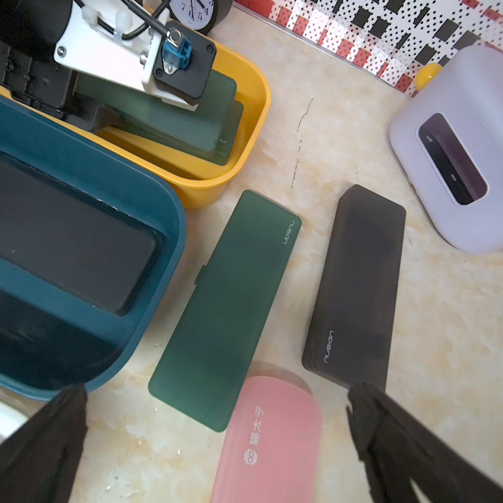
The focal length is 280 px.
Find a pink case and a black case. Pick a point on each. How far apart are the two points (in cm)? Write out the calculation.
Pink case: pixel (271, 436), depth ≈ 23.1 cm
Black case: pixel (355, 282), depth ≈ 28.2 cm
Difference in the image plane ≈ 14.6 cm
Depth difference = 28.2 − 23.1 = 5.1 cm
Straight-line distance = √(difference in the image plane² + depth difference²) = √(14.6² + 5.1²) = 15.5 cm
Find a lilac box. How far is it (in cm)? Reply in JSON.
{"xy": [498, 153], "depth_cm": 27.3}
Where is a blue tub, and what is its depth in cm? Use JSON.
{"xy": [172, 261], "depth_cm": 21.3}
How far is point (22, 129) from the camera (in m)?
0.245
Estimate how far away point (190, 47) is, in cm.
17.7
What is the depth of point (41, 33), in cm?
17.3
